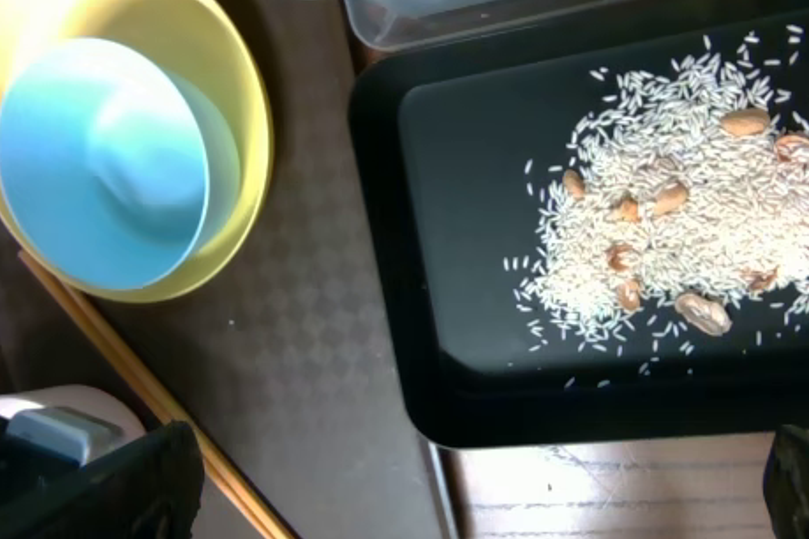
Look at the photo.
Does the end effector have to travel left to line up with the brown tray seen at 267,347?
yes
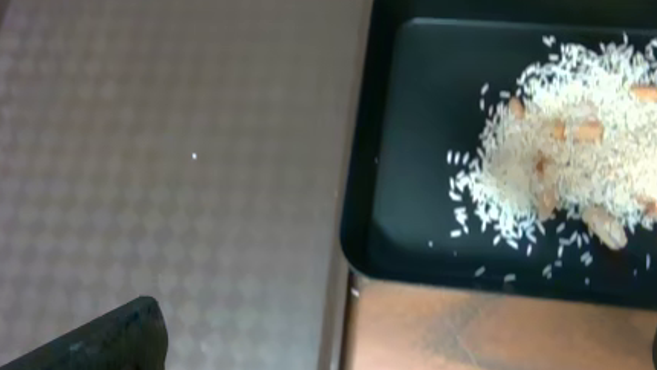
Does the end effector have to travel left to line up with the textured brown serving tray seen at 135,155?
yes
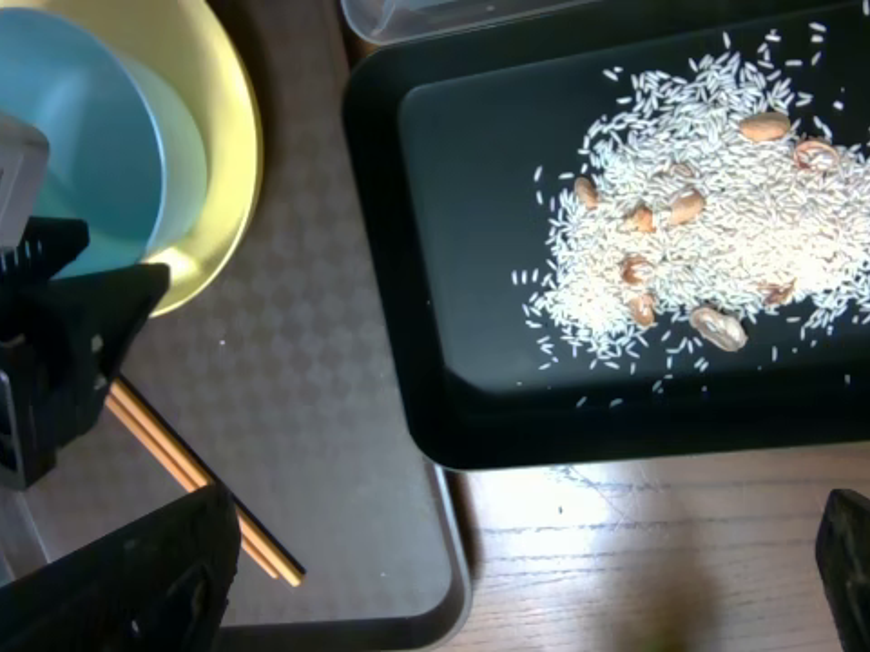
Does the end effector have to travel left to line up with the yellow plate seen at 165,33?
yes
